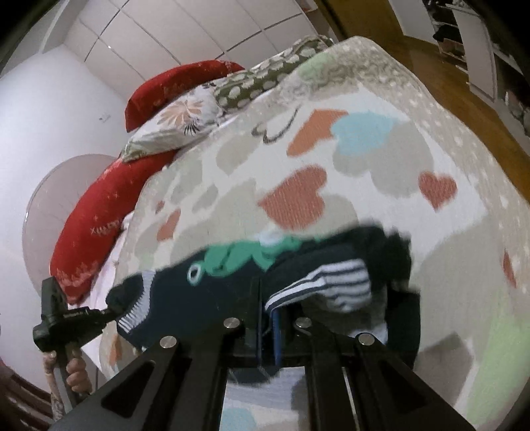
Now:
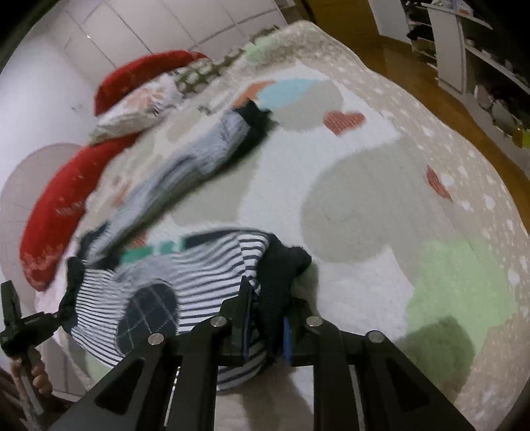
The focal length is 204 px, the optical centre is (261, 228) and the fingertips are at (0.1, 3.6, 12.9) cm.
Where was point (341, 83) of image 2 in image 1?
[421, 126]
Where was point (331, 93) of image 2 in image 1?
[418, 143]
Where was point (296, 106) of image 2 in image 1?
[384, 155]
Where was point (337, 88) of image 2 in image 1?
[422, 135]
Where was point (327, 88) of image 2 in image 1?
[412, 134]
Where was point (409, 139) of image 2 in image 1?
[493, 216]
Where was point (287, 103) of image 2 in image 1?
[371, 147]
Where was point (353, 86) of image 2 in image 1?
[434, 132]
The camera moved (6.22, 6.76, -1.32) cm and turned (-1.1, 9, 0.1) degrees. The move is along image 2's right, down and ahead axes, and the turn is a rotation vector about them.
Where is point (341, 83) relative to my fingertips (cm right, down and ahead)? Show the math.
In image 1: (421, 126)
Lens distortion: too large to triangulate
Depth: about 21.0 cm
Right of the camera: about 10.8 cm
Down from the camera: about -19.7 cm
Offset = (right, down, depth) - fingertips = (10.8, -19.7, 21.0) - (0.1, 3.6, 12.9) = (10.7, -23.3, 8.1) cm
Between the fingers? no
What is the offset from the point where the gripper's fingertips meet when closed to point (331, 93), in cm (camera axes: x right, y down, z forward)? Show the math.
In image 1: (418, 143)
Lens distortion: too large to triangulate
Depth: about 20.4 cm
Right of the camera: about 8.8 cm
Down from the camera: about -16.9 cm
Offset = (right, down, depth) - fingertips = (8.8, -16.9, 20.4) - (0.1, 3.6, 12.9) = (8.7, -20.5, 7.5) cm
Between the fingers? no
